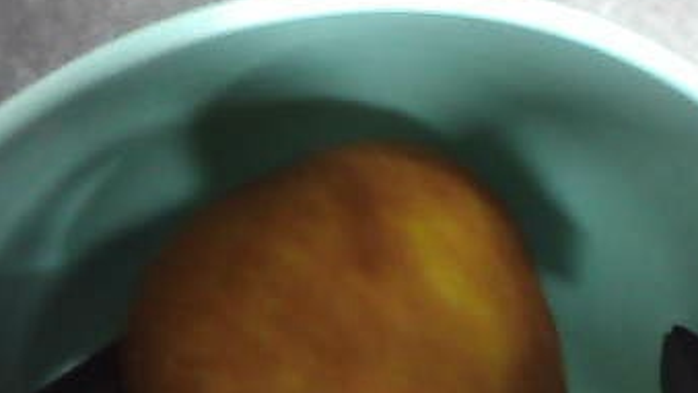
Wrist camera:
Operator: Depth reading at the golden-brown fruit? Roughly is fine. Tell me briefly.
Robot: 10 cm.
